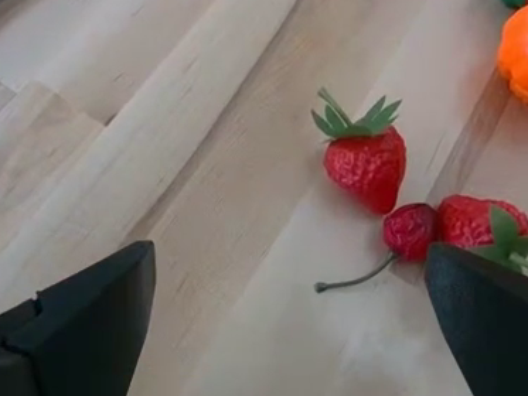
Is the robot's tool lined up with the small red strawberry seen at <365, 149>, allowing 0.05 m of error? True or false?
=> True
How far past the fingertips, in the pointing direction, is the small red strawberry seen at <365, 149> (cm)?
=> 7.0 cm
